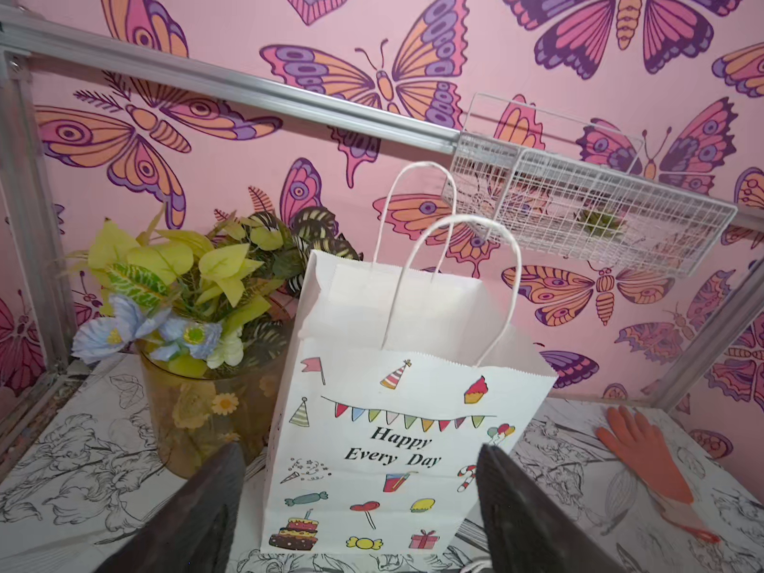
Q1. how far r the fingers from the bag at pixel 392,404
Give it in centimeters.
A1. 16.0 cm

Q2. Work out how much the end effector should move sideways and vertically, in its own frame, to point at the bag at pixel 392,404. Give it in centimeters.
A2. 2.3 cm to the right and 10.4 cm down

